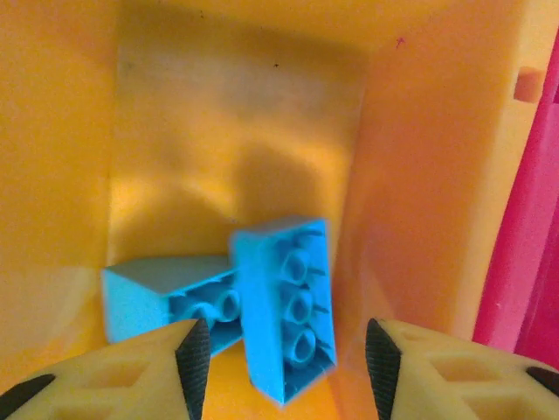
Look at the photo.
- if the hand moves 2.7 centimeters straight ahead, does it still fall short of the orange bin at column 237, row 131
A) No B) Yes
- B
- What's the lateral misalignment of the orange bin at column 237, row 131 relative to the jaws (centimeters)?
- Left by 2.0 centimeters
